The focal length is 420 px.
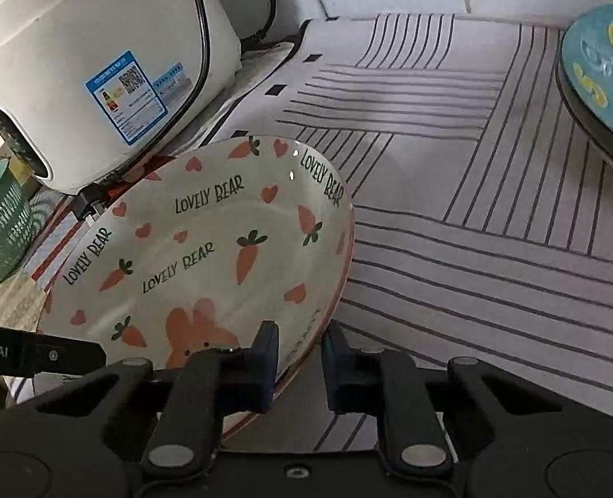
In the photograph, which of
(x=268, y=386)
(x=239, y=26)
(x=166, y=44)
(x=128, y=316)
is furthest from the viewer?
(x=239, y=26)

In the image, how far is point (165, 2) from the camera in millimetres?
288

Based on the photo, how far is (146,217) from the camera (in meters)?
0.240

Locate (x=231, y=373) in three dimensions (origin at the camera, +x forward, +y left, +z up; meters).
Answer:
(0.095, 0.017, -0.029)

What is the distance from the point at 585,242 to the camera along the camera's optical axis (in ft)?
0.508

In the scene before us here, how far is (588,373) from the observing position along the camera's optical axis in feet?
0.409

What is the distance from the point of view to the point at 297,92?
317 millimetres

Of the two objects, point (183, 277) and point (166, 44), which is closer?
point (183, 277)

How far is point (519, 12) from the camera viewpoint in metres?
0.280

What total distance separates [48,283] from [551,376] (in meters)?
0.356

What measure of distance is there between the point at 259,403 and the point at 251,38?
43.9cm

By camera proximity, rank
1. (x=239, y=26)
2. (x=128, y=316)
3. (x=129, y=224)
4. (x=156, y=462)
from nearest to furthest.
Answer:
(x=156, y=462), (x=128, y=316), (x=129, y=224), (x=239, y=26)

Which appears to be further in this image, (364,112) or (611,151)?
(364,112)

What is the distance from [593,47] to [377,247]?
0.174 m

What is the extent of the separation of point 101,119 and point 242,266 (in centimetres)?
18.9

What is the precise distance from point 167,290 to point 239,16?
0.350 metres

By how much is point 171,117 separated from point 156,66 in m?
0.045

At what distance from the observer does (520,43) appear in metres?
0.258

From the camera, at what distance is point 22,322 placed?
0.292 m

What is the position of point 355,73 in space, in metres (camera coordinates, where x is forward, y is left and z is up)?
(0.312, -0.038, 0.136)

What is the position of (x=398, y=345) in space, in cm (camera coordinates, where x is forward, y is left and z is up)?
(16.5, -3.7, -3.8)

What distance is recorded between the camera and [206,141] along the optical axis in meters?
0.326
